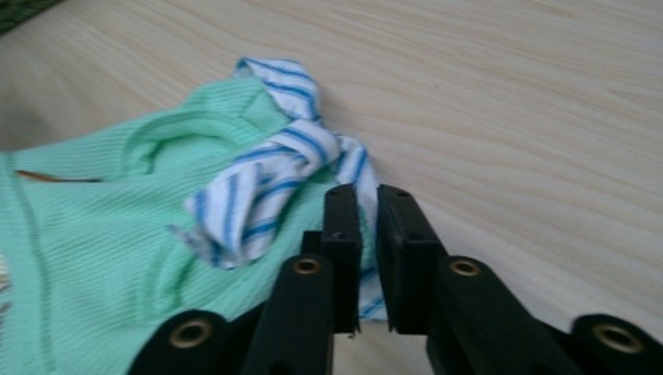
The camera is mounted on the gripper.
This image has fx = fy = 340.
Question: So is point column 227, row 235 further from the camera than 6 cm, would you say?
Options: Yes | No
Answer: Yes

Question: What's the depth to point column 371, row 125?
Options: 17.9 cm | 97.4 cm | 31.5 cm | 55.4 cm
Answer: 17.9 cm

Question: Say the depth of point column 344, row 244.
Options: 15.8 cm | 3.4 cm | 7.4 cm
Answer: 7.4 cm

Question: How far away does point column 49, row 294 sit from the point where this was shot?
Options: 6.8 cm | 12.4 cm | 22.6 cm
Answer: 12.4 cm

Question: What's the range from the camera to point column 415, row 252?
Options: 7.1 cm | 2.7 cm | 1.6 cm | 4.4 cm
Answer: 7.1 cm

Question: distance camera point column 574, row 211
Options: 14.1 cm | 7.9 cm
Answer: 14.1 cm

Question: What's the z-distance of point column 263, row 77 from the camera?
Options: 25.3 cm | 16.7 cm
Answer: 16.7 cm

